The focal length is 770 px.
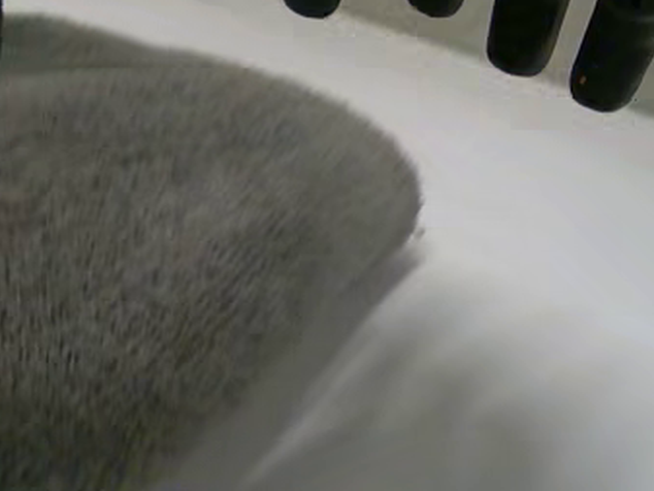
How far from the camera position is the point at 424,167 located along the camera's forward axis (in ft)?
1.454

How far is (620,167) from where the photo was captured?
501 mm

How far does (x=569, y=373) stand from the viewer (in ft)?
0.936

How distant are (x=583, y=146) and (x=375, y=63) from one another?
0.193 meters

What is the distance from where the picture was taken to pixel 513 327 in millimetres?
302

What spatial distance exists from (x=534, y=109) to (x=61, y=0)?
0.399 metres

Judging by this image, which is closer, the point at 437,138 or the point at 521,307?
the point at 521,307

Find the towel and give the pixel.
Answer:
(160, 266)

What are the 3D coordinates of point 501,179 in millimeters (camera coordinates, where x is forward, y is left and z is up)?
(445, -99, 37)

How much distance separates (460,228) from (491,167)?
0.100 m

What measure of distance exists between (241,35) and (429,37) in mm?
197

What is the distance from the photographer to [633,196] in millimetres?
458

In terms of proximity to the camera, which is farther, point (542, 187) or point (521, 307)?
point (542, 187)

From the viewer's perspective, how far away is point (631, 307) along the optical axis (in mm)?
338

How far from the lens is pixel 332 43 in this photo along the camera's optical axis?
67.7 centimetres

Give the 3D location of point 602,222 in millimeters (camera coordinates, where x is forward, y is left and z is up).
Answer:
(416, -147, 12)

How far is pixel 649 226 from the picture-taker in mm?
422
